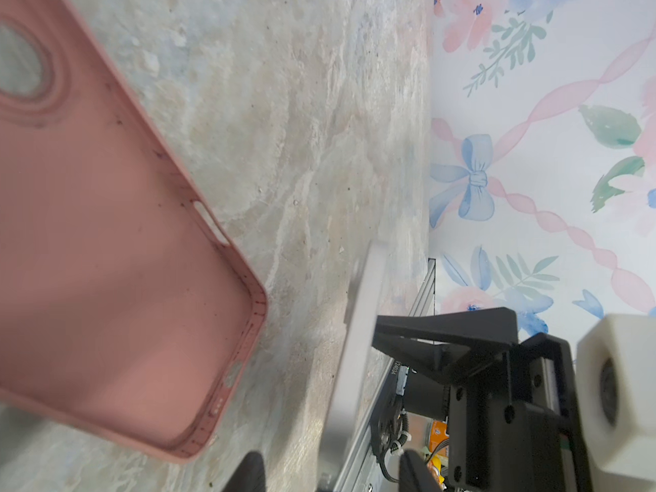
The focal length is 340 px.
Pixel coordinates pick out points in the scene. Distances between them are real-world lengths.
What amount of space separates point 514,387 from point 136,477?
0.527ft

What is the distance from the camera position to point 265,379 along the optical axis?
0.592 feet

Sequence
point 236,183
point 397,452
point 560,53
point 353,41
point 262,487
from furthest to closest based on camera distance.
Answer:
point 560,53 > point 397,452 > point 353,41 > point 236,183 > point 262,487

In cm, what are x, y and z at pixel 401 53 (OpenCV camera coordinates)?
(7.8, -18.9, 37.4)

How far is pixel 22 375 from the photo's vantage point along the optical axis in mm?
85

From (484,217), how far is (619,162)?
20.1 centimetres

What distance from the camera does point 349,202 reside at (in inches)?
10.69

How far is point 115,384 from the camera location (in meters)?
0.11

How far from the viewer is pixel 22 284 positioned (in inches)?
3.35

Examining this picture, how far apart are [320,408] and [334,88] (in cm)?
21.3

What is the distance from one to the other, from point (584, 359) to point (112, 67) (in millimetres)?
163

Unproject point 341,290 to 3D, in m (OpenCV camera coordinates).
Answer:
(0.010, 0.034, 0.266)

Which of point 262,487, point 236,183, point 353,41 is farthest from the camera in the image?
point 353,41

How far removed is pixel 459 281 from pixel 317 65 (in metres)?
0.58

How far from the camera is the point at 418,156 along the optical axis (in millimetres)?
485

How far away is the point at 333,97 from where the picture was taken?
236 millimetres

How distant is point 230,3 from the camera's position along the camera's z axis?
0.482ft

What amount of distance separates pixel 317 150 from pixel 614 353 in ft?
0.58

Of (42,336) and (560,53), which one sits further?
(560,53)

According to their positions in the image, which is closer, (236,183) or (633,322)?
(633,322)

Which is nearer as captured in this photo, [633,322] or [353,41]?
[633,322]

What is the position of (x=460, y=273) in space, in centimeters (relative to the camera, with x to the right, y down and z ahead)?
(27.0, 5.5, 68.4)

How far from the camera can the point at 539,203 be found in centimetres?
58.2
